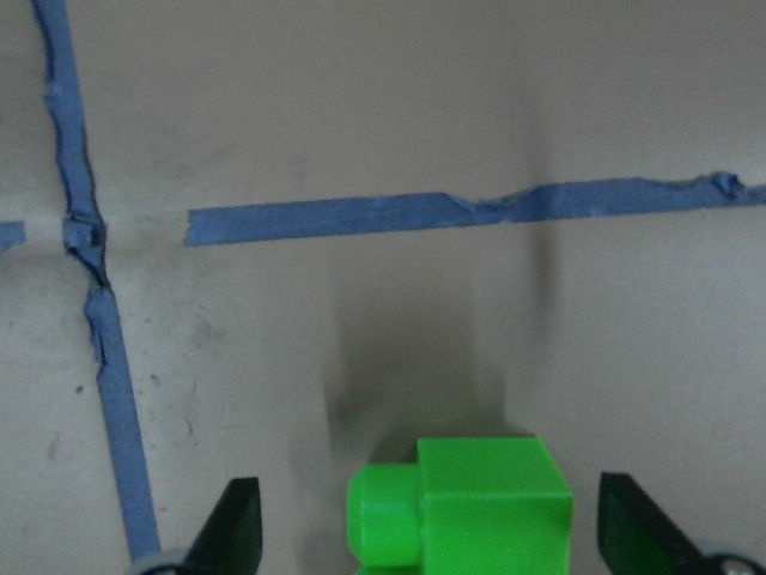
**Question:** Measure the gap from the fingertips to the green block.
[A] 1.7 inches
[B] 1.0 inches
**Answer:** [B]

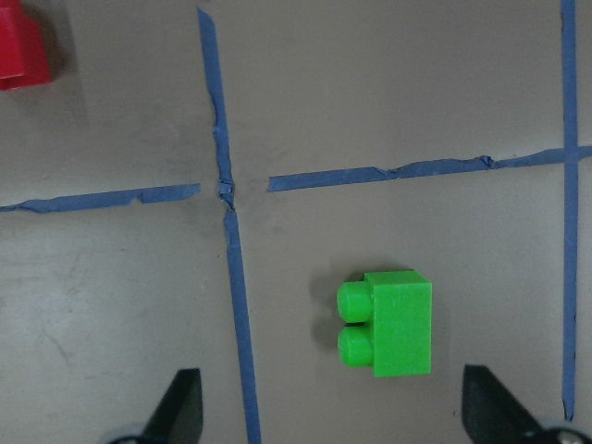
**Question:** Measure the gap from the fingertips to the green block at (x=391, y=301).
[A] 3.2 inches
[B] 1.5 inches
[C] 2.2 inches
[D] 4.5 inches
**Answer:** [D]

